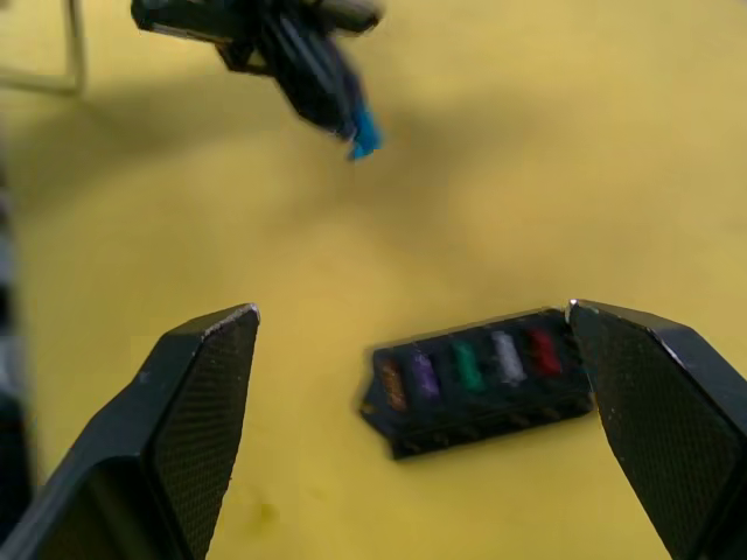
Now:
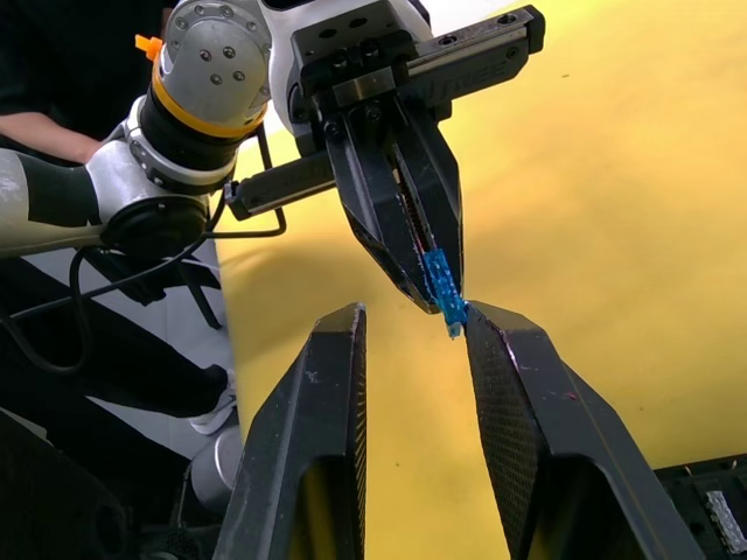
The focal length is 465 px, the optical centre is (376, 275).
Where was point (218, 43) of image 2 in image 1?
out of view
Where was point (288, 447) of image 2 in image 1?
on the gripper
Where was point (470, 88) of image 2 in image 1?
out of view
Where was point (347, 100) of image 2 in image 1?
moved
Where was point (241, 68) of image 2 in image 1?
out of view
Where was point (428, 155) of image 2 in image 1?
moved
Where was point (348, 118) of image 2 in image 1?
moved
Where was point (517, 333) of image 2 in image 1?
on the gripper
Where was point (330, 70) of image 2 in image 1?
moved
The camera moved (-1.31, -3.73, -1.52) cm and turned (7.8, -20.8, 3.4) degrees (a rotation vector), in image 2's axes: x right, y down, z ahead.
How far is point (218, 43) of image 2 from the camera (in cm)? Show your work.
Match in image 1: out of view, so can't triangulate
Depth by eye ~ 21.6 cm
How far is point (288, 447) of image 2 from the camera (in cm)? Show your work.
Match in image 1: it moves with the camera, so can't triangulate
Depth by eye ~ 6.0 cm
